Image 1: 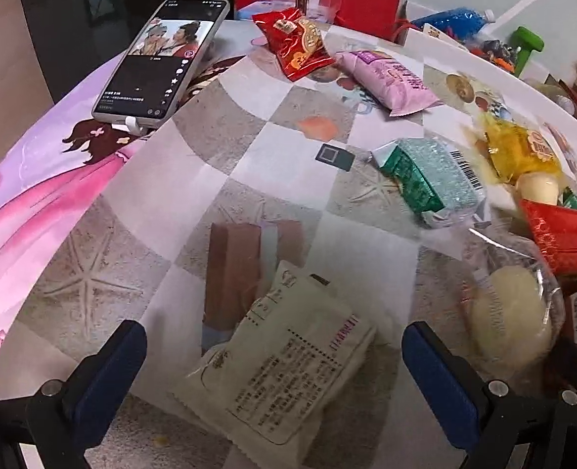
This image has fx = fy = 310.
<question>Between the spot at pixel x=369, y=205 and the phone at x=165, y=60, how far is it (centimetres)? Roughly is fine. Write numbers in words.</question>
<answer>Twenty centimetres.</answer>
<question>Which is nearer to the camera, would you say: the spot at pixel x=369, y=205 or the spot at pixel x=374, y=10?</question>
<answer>The spot at pixel x=369, y=205.</answer>
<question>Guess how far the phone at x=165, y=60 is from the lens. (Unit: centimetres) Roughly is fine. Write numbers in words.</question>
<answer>Twenty-one centimetres.</answer>
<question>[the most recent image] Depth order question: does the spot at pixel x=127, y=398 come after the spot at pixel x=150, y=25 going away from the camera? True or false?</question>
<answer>False.</answer>
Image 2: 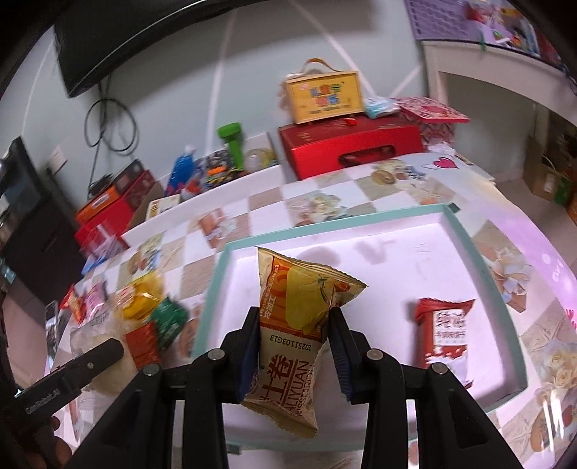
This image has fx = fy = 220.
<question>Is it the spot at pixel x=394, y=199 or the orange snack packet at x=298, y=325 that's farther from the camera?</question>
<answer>The spot at pixel x=394, y=199.</answer>
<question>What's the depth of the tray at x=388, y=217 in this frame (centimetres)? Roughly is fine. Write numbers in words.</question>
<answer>Twenty-five centimetres.</answer>
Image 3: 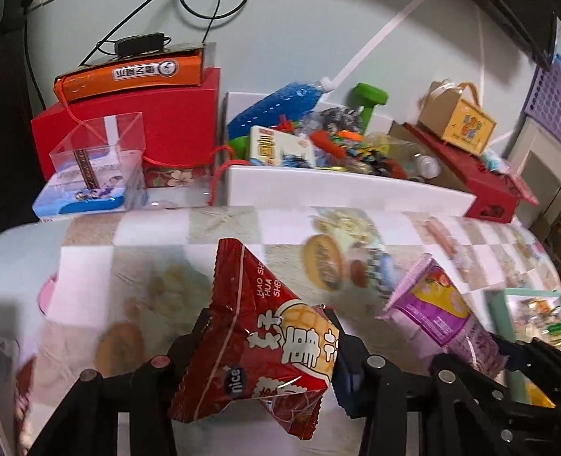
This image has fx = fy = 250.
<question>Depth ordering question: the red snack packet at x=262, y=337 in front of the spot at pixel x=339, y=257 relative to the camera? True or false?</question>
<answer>True.</answer>
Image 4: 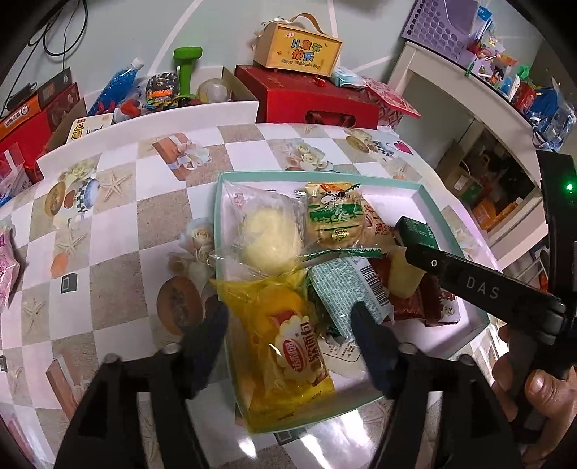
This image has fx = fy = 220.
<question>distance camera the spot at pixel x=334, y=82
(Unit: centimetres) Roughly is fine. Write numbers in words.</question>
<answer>Fifty-one centimetres.</answer>
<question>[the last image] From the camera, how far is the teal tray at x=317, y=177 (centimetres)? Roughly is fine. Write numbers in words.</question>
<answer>Twenty-five centimetres.</answer>
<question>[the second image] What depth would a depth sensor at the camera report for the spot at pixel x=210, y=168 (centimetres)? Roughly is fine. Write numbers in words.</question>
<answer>Fifty-eight centimetres.</answer>
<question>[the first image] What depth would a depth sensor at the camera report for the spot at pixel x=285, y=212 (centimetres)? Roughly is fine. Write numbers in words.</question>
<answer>Eighteen centimetres.</answer>
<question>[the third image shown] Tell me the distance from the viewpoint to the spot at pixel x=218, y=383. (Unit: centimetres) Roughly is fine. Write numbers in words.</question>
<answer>Seven centimetres.</answer>
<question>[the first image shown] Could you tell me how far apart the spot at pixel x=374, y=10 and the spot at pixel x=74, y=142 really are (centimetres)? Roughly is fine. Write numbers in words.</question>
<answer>Fifty centimetres.</answer>
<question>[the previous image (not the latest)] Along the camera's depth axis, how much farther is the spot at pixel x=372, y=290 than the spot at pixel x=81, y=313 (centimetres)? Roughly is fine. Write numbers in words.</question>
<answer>Seven centimetres.</answer>
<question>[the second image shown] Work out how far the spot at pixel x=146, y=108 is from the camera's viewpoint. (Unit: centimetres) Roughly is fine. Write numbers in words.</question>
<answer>Forty-six centimetres.</answer>
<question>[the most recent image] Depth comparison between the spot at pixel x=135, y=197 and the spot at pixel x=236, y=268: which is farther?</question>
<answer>The spot at pixel x=135, y=197.</answer>
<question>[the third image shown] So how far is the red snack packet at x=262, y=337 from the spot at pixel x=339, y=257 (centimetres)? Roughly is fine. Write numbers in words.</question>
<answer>Fifteen centimetres.</answer>
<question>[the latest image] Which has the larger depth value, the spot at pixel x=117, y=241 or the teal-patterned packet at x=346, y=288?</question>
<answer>The spot at pixel x=117, y=241.</answer>
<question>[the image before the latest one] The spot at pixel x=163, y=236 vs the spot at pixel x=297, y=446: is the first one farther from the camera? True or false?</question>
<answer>True.</answer>
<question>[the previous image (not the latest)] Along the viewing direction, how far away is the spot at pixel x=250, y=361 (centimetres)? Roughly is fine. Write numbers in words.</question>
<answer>Seven centimetres.</answer>
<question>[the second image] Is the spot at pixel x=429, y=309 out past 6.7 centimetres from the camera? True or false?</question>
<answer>True.</answer>
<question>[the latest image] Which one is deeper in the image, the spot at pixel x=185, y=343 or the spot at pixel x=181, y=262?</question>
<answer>The spot at pixel x=181, y=262.</answer>
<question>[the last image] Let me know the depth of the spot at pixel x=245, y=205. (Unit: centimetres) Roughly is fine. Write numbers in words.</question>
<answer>Twenty centimetres.</answer>
